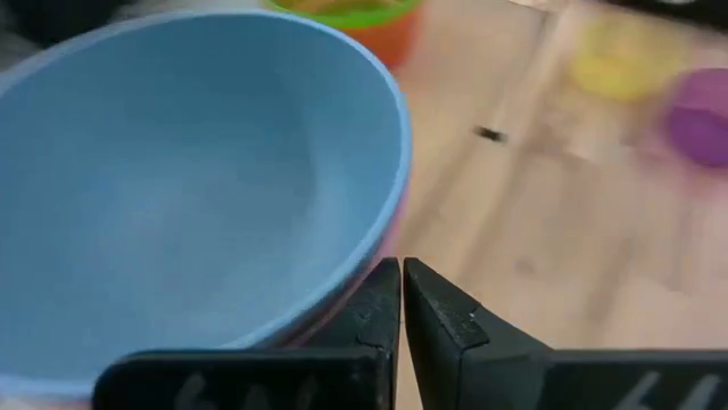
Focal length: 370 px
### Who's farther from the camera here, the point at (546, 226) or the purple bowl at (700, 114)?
The purple bowl at (700, 114), I'd say.

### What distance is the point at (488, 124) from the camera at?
Close to 43.4 cm.

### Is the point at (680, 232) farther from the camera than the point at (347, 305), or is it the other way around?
The point at (680, 232), by depth.

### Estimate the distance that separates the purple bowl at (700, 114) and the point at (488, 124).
About 24.7 cm apart.

